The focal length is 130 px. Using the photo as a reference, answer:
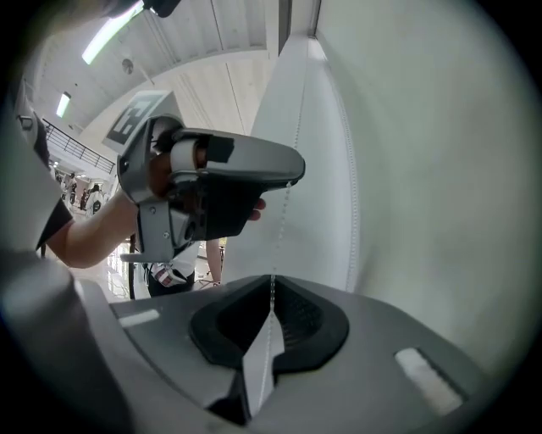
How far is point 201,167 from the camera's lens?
9.9 cm

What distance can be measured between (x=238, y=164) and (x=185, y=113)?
2712 millimetres

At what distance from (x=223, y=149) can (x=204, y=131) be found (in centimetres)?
2.8

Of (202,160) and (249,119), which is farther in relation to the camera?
(249,119)

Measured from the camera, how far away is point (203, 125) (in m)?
1.923

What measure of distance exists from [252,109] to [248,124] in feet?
1.066

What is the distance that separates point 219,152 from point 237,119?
2.377 m

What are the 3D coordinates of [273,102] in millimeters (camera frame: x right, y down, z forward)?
(1, -254, 233)

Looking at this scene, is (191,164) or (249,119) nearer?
(191,164)

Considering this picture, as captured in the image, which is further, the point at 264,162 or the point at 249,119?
the point at 249,119

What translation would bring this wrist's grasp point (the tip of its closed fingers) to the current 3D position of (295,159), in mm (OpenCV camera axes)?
(29, -106, 10)

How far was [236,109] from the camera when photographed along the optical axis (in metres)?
1.618

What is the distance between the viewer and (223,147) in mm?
100

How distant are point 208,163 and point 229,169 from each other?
0.019 meters

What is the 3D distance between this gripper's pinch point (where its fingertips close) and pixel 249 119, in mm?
2402

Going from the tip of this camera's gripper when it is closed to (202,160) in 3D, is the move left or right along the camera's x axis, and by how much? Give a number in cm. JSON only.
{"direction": "left", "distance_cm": 5.5}

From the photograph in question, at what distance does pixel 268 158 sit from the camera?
0.361ft

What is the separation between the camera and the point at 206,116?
1.728 m

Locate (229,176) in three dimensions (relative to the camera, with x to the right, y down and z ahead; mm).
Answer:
(-38, -33, 106)

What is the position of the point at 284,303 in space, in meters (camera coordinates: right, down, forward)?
(0.007, 0.053, 0.068)

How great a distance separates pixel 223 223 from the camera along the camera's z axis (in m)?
0.131

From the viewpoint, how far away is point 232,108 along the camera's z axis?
160.2 cm

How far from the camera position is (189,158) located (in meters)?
0.096
